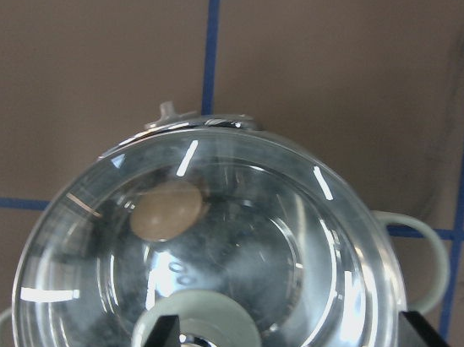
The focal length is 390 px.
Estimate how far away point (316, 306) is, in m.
0.300
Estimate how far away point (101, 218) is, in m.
0.254
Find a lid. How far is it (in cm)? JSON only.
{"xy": [201, 224], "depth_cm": 30.3}
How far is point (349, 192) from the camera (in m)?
0.236
